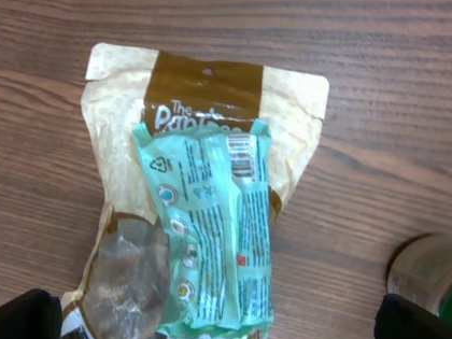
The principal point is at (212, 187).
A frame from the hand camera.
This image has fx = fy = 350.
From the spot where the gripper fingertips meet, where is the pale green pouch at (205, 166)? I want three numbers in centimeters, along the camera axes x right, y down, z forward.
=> [-0.3, -4.5, 9.1]
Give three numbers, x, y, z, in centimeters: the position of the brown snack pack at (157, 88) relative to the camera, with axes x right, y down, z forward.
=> [-3.3, -5.9, 21.0]
